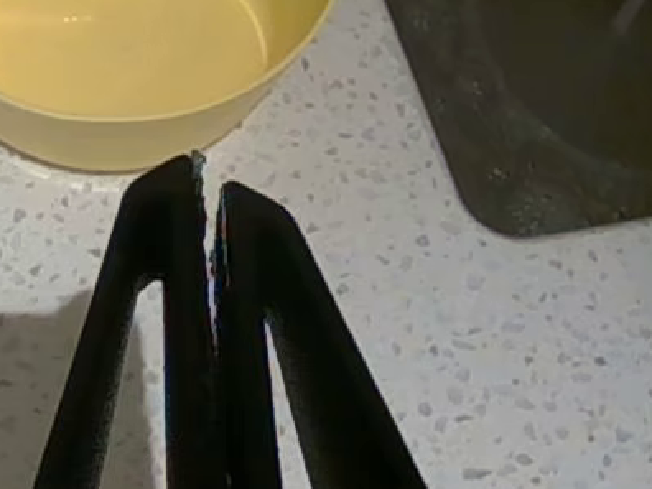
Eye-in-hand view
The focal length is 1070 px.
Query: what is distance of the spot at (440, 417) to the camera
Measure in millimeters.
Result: The spot at (440, 417) sits about 270 mm away.
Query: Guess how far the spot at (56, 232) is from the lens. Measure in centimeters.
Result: Somewhere near 26.9 cm.
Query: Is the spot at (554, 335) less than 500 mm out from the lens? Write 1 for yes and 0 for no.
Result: 1
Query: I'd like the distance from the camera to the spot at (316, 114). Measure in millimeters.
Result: Around 305 mm.
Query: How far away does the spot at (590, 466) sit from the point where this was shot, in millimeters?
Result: 273 mm.
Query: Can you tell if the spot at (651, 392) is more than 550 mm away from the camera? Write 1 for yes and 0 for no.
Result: 0
